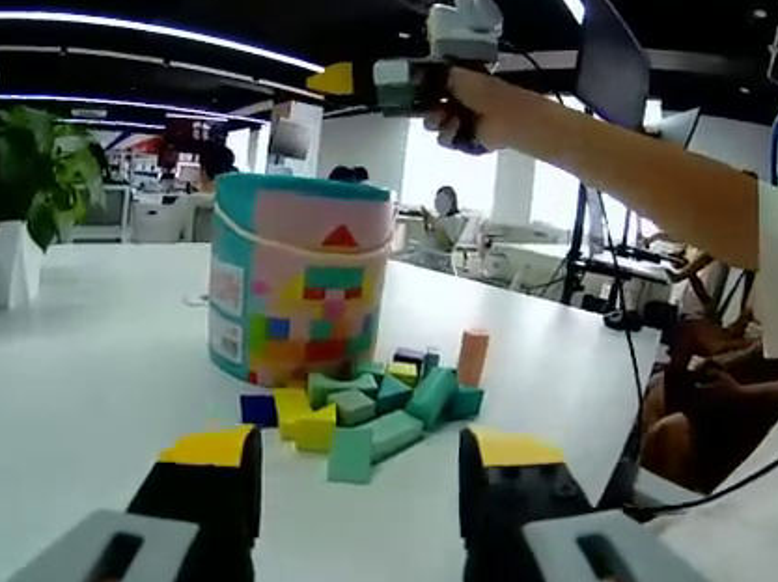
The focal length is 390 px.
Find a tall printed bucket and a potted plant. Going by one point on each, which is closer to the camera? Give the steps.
Tall printed bucket: pixel (301, 245), depth ≈ 34.4 cm
Potted plant: pixel (45, 180), depth ≈ 42.0 cm
Comparison: 34.4 < 42.0
Answer: tall printed bucket
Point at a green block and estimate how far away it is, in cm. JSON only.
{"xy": [430, 398], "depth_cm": 32.3}
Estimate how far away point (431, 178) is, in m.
5.556
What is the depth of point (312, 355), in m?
0.366
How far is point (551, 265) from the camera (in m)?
2.138
